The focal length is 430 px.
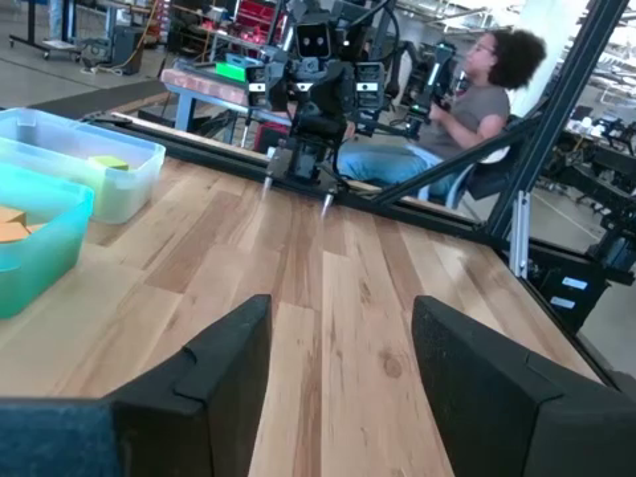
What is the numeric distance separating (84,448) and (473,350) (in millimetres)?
64

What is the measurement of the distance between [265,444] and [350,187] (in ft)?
1.831

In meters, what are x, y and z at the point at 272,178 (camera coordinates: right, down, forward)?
(-0.077, -0.101, 0.724)

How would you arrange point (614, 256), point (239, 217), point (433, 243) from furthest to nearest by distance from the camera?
point (614, 256), point (433, 243), point (239, 217)

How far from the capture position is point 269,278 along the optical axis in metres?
0.461

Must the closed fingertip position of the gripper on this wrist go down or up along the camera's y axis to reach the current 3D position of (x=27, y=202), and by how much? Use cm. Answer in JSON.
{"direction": "up", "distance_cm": 5.3}

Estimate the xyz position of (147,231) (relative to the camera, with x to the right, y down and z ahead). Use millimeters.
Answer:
(-191, -8, 478)

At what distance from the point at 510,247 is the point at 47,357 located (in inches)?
27.58

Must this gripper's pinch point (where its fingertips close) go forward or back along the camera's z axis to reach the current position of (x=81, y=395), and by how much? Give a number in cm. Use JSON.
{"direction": "forward", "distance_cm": 15.4}

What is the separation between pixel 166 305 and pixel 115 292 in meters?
0.045

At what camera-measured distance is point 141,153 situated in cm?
55.4

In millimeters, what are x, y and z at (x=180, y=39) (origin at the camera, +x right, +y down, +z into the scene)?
(-1402, -2038, 4353)

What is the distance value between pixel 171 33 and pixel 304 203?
4444 millimetres

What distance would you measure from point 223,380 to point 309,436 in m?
0.251

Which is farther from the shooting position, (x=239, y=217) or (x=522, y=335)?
(x=239, y=217)

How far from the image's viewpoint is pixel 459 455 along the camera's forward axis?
8.3cm

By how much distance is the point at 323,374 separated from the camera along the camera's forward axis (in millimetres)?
349

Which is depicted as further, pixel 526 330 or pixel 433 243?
pixel 433 243

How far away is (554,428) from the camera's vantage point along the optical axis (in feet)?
0.188

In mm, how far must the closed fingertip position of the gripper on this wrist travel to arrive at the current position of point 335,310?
336

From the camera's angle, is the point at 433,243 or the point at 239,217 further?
the point at 433,243

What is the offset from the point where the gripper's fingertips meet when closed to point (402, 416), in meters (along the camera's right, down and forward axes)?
(0.057, 0.118, 0.221)

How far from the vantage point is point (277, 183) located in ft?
2.401

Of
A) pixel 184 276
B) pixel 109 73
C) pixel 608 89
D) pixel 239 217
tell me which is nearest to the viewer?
pixel 184 276

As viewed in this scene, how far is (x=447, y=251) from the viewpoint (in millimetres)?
700

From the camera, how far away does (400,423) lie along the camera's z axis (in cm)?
32.4

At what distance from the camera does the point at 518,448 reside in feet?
0.214
